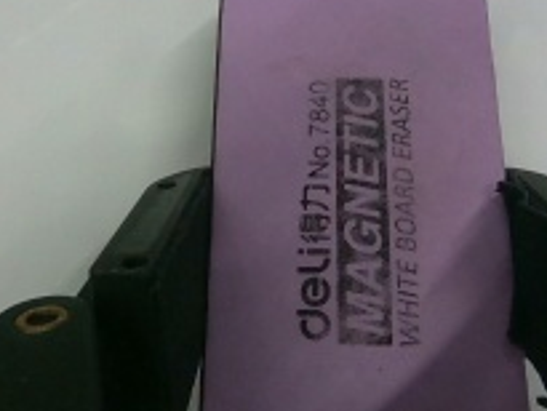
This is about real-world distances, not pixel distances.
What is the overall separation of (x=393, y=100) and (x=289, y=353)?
0.139ft

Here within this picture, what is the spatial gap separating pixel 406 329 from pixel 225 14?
5.9 cm

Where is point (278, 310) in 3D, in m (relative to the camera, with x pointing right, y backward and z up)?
(0.001, -0.083, -0.015)

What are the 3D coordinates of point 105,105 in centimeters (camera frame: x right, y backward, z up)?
(-4.0, -14.1, 2.4)

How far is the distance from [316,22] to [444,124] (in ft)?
0.09

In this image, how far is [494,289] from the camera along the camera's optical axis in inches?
3.27

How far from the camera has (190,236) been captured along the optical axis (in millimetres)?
80

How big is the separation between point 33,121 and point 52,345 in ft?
0.31

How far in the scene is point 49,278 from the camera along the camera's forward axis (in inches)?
5.13

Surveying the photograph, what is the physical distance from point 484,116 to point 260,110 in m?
0.04

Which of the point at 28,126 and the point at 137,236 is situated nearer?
the point at 137,236

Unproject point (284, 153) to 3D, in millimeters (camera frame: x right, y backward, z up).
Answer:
(2, -90, 8)

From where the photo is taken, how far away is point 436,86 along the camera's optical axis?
0.300 feet

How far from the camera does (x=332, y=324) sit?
8.2 cm

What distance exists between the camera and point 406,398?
0.08m

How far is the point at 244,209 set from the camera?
0.09 meters

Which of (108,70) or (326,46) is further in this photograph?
(108,70)

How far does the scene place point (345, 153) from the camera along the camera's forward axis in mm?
89

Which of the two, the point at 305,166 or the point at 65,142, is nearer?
the point at 305,166

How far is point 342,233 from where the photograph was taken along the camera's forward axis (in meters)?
0.09
